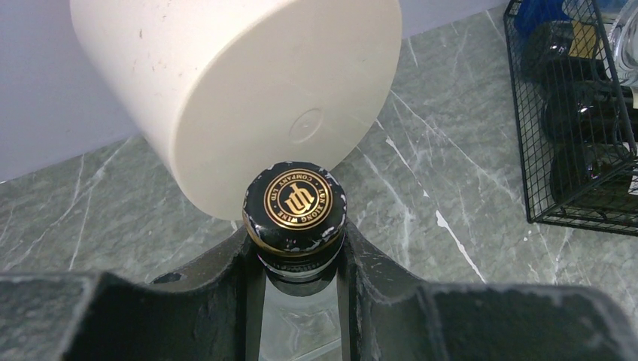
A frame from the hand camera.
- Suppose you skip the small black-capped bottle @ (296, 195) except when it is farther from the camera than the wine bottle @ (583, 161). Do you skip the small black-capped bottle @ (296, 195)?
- yes
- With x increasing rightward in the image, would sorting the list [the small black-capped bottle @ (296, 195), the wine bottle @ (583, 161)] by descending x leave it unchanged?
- no
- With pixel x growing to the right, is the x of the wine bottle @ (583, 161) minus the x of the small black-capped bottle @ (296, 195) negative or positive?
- positive
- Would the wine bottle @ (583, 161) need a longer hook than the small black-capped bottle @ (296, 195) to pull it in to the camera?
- yes
